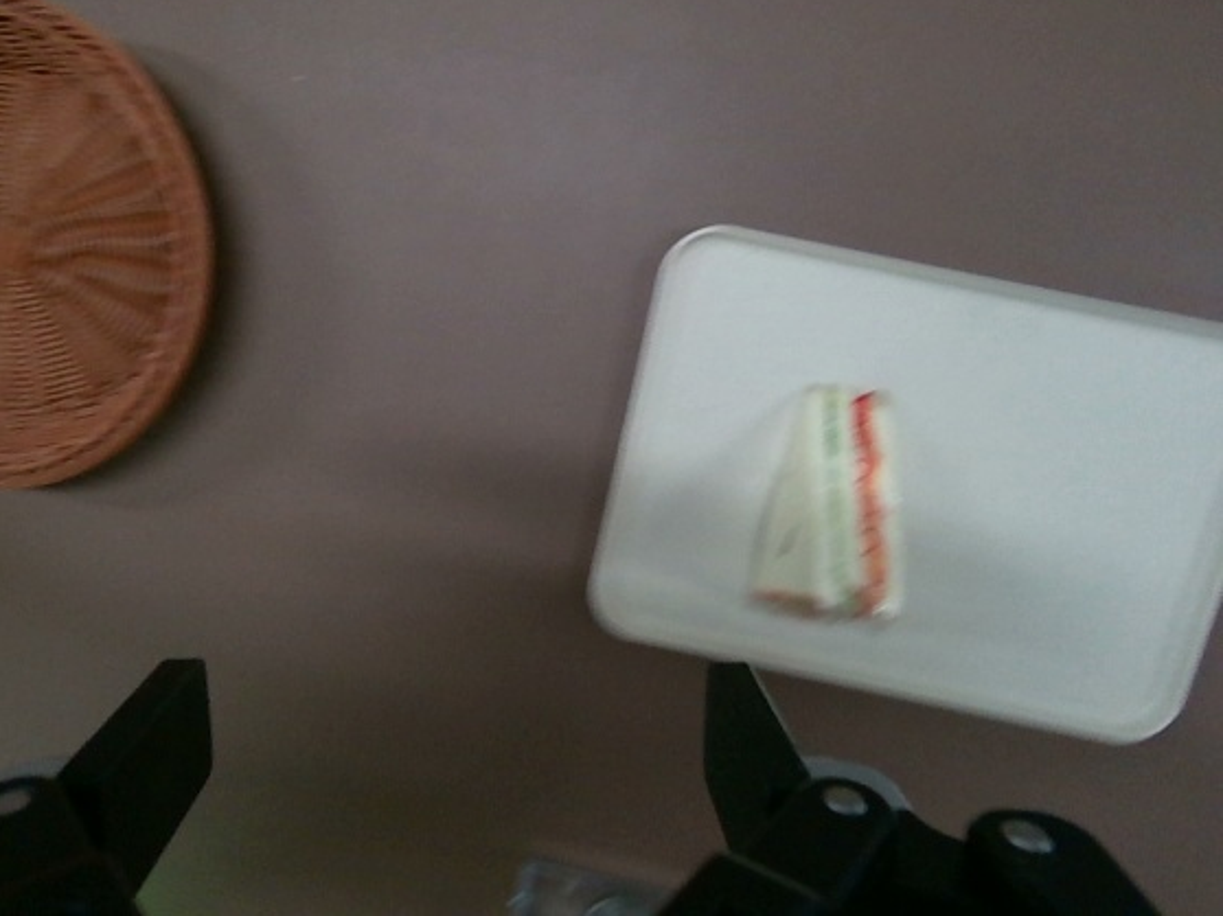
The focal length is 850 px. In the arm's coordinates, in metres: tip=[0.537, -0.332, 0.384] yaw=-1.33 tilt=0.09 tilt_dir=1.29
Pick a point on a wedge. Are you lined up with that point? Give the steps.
Wedge: pixel (827, 507)
Spot straight below the gripper: (553, 412)
Error right in the picture ≈ 0.162 m
Error up in the picture ≈ -0.051 m
Picture right, in the arm's axes = (cos(yaw), sin(yaw)) = (cos(-1.33), sin(-1.33)) = (0.238, -0.971)
Picture up, in the arm's axes = (-sin(yaw), cos(yaw)) = (0.971, 0.238)
Move = error right × picture right + error up × picture up = 0.162 × (0.238, -0.971) + (-0.051) × (0.971, 0.238) = (-0.011, -0.169) m
New position = tip + move = (0.537, -0.332) + (-0.011, -0.169) = (0.526, -0.501) m
Length of the move = √((-0.011)² + (-0.169)²) = 0.169 m
Lined up (within 0.02 m)? 0.169 ≥ 0.02, so no
